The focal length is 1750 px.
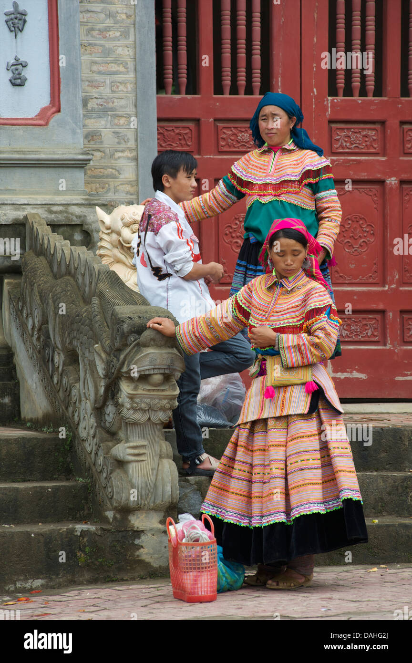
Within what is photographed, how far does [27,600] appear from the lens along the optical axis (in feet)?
24.4

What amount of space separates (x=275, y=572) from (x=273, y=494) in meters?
0.51

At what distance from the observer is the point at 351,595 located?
722 cm

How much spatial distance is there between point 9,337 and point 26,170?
45.1 inches

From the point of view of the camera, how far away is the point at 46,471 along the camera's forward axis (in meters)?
9.23

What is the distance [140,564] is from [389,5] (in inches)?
266

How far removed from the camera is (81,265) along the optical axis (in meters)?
9.26

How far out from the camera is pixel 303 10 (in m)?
13.3

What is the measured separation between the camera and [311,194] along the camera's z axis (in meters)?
8.92

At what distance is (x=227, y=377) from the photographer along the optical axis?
10.1 metres

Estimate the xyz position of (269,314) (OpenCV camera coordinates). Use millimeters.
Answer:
(280, -75, 7781)

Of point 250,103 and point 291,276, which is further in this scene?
point 250,103

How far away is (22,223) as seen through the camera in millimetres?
11641

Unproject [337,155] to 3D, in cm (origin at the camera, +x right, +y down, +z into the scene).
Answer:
(100, -134, 1333)

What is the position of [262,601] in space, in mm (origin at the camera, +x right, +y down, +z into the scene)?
(224, 1081, 7020)

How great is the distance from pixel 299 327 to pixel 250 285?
45cm

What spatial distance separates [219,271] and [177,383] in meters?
0.65

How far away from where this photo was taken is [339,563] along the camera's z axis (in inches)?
345

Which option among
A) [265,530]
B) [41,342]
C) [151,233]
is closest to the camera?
[265,530]

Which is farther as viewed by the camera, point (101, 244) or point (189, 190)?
point (101, 244)

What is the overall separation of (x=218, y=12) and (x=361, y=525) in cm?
698

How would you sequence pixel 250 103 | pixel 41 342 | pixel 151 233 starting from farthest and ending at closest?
pixel 250 103 → pixel 41 342 → pixel 151 233

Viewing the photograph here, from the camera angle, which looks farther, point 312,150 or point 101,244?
point 101,244
